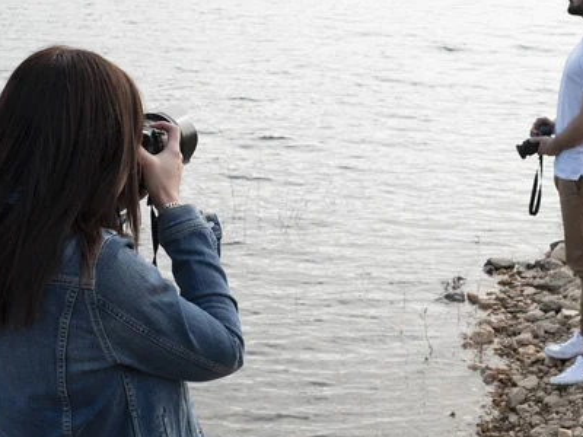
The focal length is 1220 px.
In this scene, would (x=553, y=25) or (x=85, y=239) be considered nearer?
(x=85, y=239)

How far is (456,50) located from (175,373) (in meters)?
21.8

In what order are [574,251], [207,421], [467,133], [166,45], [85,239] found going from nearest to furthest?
1. [85,239]
2. [574,251]
3. [207,421]
4. [467,133]
5. [166,45]

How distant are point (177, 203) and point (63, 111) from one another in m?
0.34

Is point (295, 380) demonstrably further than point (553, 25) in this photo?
No

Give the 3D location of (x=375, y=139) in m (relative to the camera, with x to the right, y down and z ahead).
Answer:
(1.07, -1.02, 15.64)

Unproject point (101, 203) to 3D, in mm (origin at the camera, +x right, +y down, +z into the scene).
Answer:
(-338, -27, 2171)

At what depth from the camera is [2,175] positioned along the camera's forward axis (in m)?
2.17

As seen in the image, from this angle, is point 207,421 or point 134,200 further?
point 207,421

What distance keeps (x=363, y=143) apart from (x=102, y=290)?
13.3 metres

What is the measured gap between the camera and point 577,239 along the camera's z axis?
6.00 metres

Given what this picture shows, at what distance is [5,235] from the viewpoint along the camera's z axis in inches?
84.1

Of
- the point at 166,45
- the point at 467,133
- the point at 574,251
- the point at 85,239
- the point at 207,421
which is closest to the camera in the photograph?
the point at 85,239

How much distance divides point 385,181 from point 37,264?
11.4 metres

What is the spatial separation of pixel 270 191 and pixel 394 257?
2.69 m

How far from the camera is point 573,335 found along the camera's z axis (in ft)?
24.1

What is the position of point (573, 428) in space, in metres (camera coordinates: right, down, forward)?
(1.39, 1.04, 6.05)

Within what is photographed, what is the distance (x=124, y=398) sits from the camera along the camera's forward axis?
7.27 ft

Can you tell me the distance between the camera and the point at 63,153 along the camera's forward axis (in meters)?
2.14

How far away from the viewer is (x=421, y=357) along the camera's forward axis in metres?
8.10

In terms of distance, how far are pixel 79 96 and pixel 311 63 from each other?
1967 cm

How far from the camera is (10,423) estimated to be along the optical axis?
226cm

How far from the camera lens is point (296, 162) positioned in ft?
47.0
